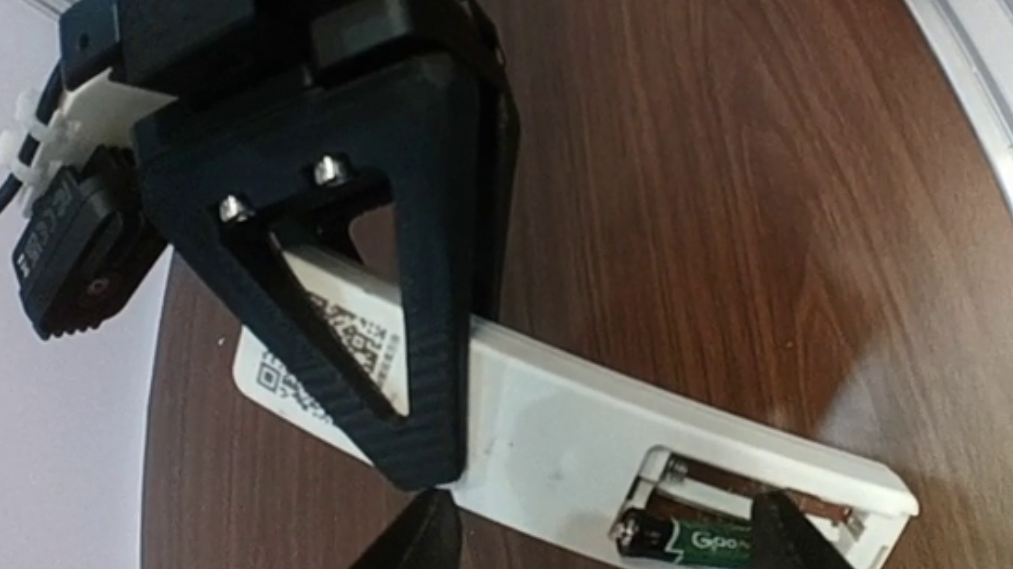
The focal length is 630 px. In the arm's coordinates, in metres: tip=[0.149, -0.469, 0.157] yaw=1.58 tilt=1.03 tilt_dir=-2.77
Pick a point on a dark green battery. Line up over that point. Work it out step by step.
Dark green battery: pixel (714, 545)
Spot straight below the gripper: (661, 520)
Offset right in the image ≈ 0.008 m
Offset up in the image ≈ -0.005 m
Image right, in the arm's axes = (cos(yaw), sin(yaw)) = (cos(1.58), sin(1.58)) = (-0.009, 1.000)
Image up, in the arm's axes = (-sin(yaw), cos(yaw)) = (-1.000, -0.009)
Move = offset right * image right + offset up * image up = 0.008 * (-0.009, 1.000) + (-0.005) * (-1.000, -0.009) = (0.005, 0.008) m
Goal = tip + move = (0.149, -0.469) + (0.005, 0.008) = (0.154, -0.461) m
Distance to move = sqrt(0.005^2 + 0.008^2) = 0.009 m
Lined up before the move (within 0.02 m)? 0.009 < 0.02, so yes
